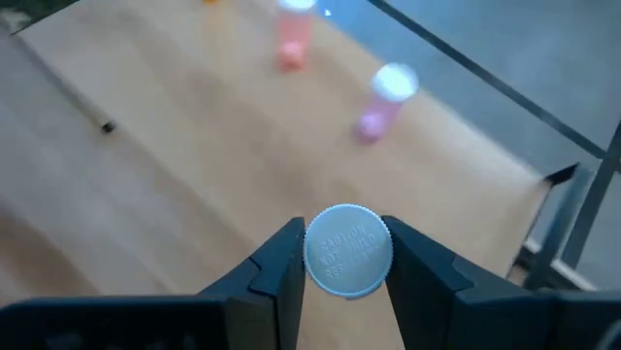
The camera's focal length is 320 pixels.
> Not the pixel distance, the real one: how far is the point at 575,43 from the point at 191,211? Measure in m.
2.448 m
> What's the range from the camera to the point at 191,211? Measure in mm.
357 mm
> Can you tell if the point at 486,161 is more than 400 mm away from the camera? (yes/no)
no
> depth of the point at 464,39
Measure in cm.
174.1 cm
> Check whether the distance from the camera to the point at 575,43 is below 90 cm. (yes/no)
no
